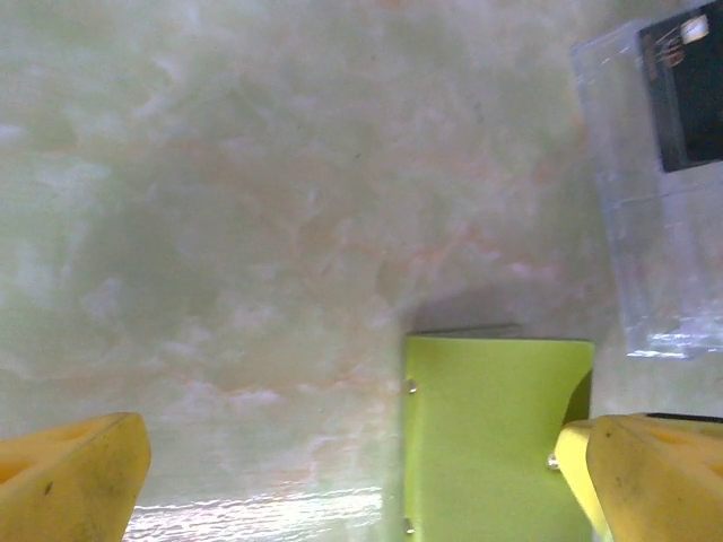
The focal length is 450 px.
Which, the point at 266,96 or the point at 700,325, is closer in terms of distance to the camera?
the point at 266,96

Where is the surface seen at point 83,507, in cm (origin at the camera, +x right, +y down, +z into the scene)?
(-4.7, 4.0, 7.5)

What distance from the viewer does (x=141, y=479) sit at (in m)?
0.093

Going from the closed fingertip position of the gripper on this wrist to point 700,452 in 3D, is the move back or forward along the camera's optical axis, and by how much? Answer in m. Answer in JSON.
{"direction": "back", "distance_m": 0.023}

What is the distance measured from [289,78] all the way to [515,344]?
0.148m

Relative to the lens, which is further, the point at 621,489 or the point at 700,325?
the point at 700,325

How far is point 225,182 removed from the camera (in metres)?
0.166

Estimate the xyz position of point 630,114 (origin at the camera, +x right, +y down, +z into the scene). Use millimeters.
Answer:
(179, -103, 291)

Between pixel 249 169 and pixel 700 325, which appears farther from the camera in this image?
pixel 700 325

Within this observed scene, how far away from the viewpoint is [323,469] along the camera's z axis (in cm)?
18.1

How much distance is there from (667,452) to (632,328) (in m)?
0.250

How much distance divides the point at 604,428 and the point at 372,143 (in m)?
0.147

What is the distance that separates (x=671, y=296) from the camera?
31.3 centimetres

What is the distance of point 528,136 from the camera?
0.247 metres

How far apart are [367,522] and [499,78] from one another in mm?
229

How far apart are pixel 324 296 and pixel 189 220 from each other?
0.060m

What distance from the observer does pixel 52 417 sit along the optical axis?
5.43 inches

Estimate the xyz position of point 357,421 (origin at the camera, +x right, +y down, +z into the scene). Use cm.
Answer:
(-0.2, 6.4, 18.9)

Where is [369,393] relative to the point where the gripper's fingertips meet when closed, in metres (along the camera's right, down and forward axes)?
(0.003, 0.024, 0.097)

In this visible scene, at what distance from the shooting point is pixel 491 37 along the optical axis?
0.236 metres

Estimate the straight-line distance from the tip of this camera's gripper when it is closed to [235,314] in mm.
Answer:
87

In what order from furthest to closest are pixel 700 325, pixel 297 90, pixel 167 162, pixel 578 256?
pixel 700 325, pixel 578 256, pixel 297 90, pixel 167 162

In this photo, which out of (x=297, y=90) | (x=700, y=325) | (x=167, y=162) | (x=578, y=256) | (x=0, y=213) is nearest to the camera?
(x=0, y=213)

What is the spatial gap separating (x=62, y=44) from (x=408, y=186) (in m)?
0.139

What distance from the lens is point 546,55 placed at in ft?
0.844

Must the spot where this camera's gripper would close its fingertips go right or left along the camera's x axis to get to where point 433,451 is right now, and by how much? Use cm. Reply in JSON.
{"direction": "right", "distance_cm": 3.0}

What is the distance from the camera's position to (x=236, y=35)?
17.0 cm
